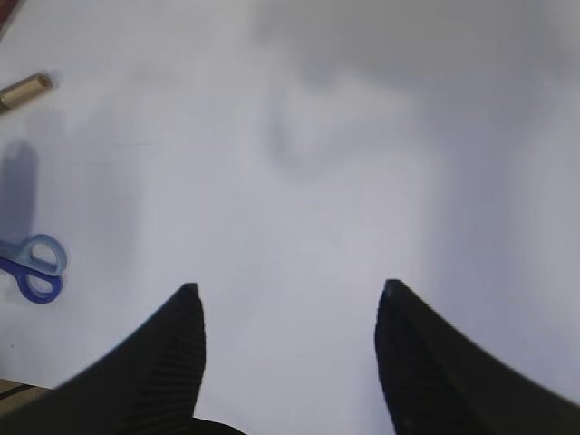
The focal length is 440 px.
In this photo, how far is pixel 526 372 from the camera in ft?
0.96

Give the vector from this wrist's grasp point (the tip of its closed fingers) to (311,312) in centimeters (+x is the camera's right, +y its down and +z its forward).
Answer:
(1.5, 5.2, 19.0)

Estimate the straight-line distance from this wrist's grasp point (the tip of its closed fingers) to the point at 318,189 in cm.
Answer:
17.5

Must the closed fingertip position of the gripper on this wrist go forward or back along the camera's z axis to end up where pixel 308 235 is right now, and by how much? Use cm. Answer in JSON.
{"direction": "forward", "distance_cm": 17.8}

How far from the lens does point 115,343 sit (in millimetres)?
347

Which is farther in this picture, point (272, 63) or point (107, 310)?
point (107, 310)

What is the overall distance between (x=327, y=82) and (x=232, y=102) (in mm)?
63

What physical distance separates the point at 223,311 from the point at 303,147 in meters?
0.13

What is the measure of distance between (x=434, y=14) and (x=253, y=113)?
0.12 m

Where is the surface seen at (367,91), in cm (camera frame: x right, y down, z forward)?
(4.6, -6.7, 27.4)

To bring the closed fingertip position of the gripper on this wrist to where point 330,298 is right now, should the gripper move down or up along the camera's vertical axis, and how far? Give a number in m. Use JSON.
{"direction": "down", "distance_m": 0.042}

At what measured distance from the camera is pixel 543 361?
0.29 m

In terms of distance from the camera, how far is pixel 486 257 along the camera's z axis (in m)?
0.28

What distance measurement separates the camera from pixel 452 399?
73 millimetres

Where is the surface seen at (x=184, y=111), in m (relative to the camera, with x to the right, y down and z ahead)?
(-0.072, -0.060, 0.299)

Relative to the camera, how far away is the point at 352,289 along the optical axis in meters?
0.30

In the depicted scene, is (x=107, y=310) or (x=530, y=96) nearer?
(x=530, y=96)

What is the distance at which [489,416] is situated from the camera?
0.06m

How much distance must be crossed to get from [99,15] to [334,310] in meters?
0.25

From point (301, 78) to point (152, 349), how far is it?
0.22 metres

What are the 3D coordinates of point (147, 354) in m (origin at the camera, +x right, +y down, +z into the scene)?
(-0.026, 0.028, 0.082)

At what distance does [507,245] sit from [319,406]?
0.17 meters

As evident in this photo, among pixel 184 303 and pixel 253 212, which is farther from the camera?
pixel 253 212

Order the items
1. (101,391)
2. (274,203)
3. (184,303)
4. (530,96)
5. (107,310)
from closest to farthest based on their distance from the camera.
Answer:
(101,391), (184,303), (530,96), (274,203), (107,310)

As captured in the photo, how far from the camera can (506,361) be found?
0.29 meters

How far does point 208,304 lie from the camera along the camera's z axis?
0.33 metres

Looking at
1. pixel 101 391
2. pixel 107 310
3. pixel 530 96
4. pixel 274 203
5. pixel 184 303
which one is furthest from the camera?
pixel 107 310
